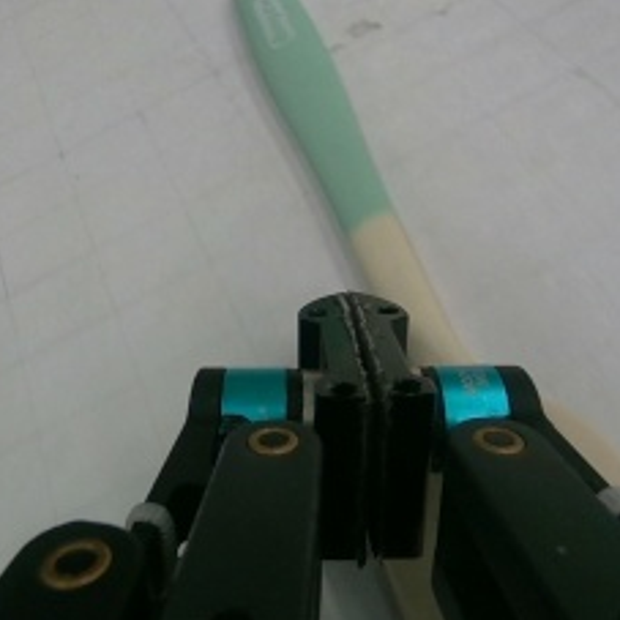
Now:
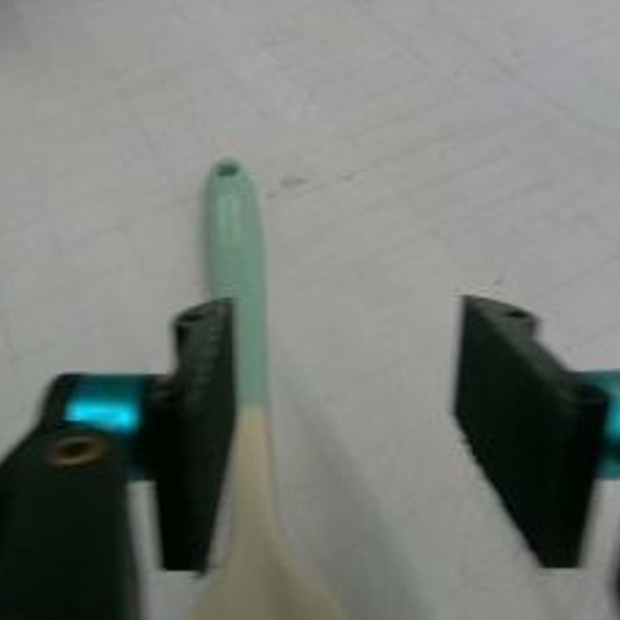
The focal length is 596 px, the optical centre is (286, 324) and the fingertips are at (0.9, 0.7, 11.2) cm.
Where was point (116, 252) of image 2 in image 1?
[132, 147]
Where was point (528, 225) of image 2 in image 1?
out of view
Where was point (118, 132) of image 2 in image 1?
out of view
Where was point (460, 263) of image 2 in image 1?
out of view
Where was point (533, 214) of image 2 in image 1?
out of view
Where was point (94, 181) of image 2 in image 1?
[103, 62]
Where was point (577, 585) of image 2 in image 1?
out of view
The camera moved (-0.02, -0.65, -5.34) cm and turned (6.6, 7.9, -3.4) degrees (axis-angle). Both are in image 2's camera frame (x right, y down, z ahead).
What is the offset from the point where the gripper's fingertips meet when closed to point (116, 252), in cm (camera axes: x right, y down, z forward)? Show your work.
Same point in image 1: (132, 147)
Lens distortion: small
Corrected for the turn = (132, 147) rotated by (-6.6, -7.9, 3.4) degrees = (55, 202)
Disparity in x = 55 - 116 = -61 px
Pixels from centre = 55 - 286 = -231 px
Depth = (focal length * move right - pixels from centre * move ahead) / disparity = (596 * (-0.02) - (-231) * (-5.34)) / (-61) = (-11.92 - 1233.54) / (-61) = -1245.46 / (-61) = 20.4 cm
Right of the camera = (x - centre x) * depth / focal length = (116 - 286) * 20.4 / 596 = -5.8 cm
Down from the camera = (y - centre y) * depth / focal length = (252 - 324) * 20.4 / 596 = -2.5 cm
From the fingertips = (right, down, depth) - fingertips = (-5.8, -2.5, 20.4) - (0.9, 0.7, 11.2) = (-6.7, -3.2, 9.2) cm
Between the fingers? no
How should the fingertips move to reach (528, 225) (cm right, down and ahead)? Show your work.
Same point in image 1: out of view, so can't triangulate
Estimated depth ~ 19.6 cm
Right of the camera = (x - centre x) * depth / focal length = (528 - 286) * 19.6 / 596 = 8.0 cm
Down from the camera = (y - centre y) * depth / focal length = (225 - 324) * 19.6 / 596 = -3.3 cm
From the fingertips = (right, down, depth) - fingertips = (8.0, -3.3, 19.6) - (0.9, 0.7, 11.2) = (7.1, -4.0, 8.4) cm
Between the fingers? no
